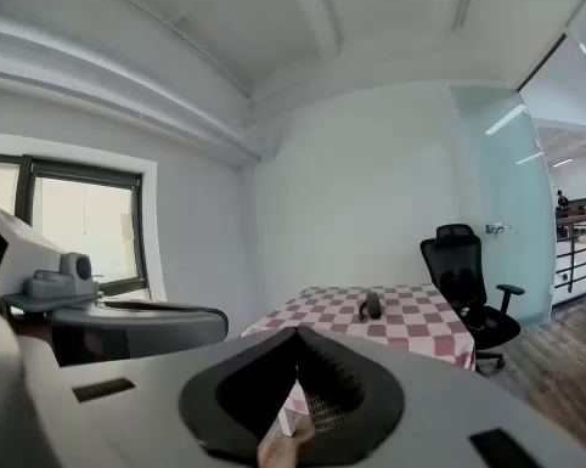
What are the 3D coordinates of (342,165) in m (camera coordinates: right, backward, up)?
(0.462, -1.640, 0.644)

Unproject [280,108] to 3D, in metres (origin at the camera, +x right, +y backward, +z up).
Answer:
(-0.156, -1.932, 1.484)

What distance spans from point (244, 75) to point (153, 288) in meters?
2.774

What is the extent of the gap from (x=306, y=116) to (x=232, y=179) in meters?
1.084

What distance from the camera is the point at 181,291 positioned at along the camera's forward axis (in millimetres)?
1284

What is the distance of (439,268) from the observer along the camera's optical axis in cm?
119.1

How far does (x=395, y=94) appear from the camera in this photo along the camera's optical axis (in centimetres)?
139.0

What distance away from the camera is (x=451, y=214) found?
126.7 cm

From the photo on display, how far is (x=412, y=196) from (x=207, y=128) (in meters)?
1.833

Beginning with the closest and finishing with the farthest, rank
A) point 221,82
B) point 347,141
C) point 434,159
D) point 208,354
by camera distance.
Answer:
point 208,354, point 434,159, point 347,141, point 221,82

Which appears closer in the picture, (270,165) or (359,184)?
(359,184)

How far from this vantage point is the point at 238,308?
184.2cm

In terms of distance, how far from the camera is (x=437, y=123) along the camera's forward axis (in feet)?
4.117

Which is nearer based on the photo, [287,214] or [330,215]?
[330,215]

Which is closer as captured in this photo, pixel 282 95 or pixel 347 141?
pixel 347 141

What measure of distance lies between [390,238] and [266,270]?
1305mm

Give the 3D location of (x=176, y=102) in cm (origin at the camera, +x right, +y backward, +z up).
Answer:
(-81.6, -100.5, 91.8)

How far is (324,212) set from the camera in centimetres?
172.7

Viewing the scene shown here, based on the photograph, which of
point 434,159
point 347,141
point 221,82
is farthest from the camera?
point 221,82

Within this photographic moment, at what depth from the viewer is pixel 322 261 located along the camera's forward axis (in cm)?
174.1

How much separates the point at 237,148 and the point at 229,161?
0.227 m

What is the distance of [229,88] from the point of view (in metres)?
1.886

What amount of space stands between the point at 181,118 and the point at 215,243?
3.650 ft
